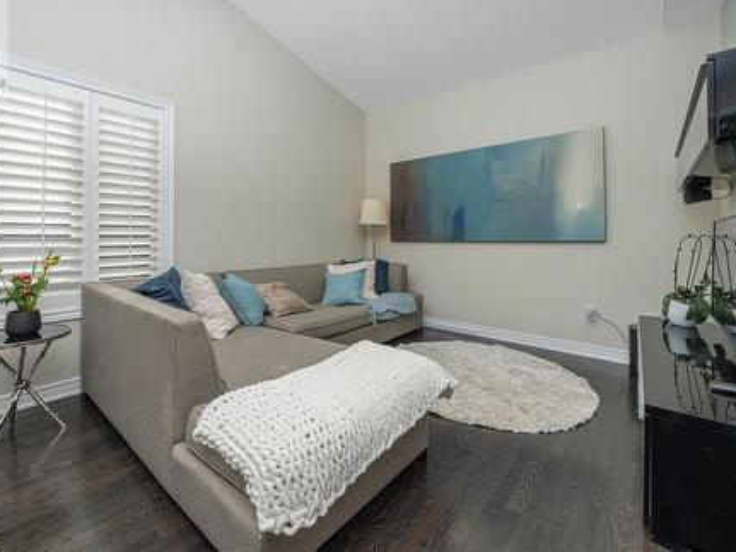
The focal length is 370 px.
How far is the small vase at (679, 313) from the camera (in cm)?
215.0
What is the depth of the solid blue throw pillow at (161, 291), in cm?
228.8
